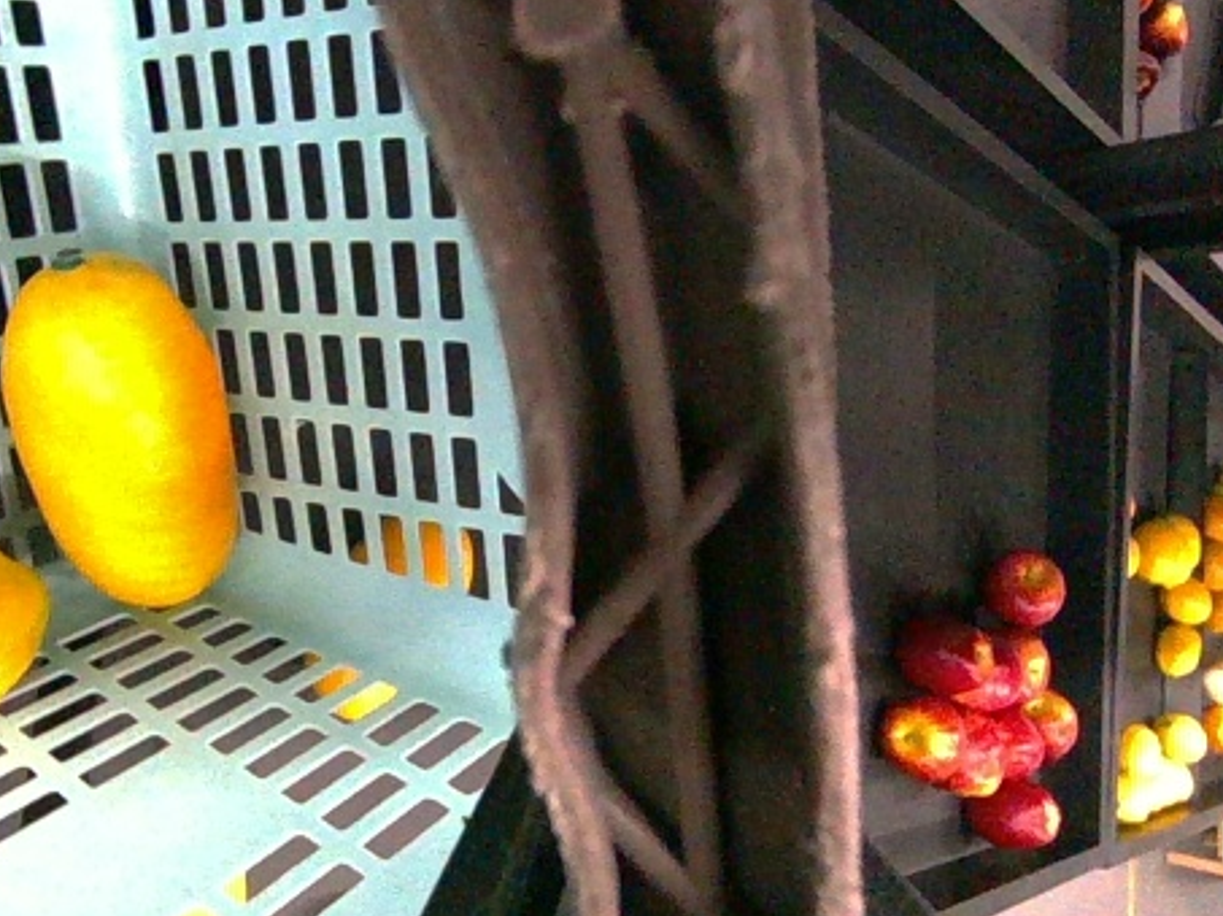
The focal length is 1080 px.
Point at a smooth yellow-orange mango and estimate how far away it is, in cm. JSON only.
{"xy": [114, 398], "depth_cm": 27.5}
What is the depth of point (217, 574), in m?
0.319
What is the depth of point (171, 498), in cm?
29.2
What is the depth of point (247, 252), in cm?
30.0
